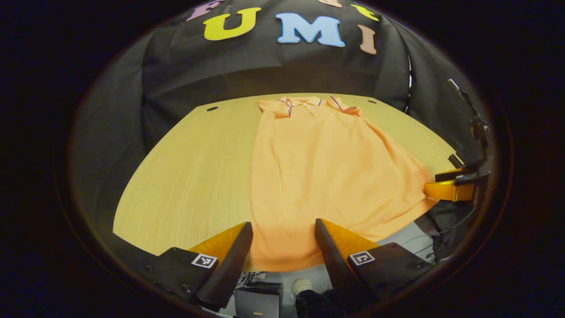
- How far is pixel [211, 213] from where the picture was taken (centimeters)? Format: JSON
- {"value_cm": 16.9}
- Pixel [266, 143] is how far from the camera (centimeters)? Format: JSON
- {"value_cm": 29.6}
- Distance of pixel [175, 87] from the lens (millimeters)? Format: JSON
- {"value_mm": 570}
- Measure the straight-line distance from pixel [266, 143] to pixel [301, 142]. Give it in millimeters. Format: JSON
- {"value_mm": 75}
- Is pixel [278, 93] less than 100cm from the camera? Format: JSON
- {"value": true}
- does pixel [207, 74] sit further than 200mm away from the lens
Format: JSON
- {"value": true}
